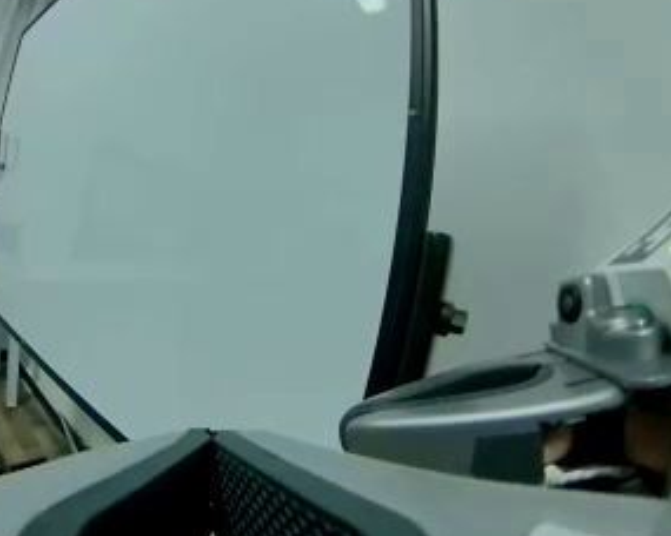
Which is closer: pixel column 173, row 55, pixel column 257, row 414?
pixel column 257, row 414
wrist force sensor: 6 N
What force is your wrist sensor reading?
6 N
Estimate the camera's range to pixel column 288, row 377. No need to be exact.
307 mm
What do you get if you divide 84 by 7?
Dividing 84 by 7 gives 12.
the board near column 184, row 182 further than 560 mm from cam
no
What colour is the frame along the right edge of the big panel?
Black
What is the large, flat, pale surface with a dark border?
It looks like a whiteboard
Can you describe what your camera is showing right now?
A large, pale, blank panel with a dark frame fills much of the view, next to a plain light wall. Grey and black equipment, probably part of a gripper, runs along the bottom and right side. A bit of wooden-looking floor shows at the lower left.
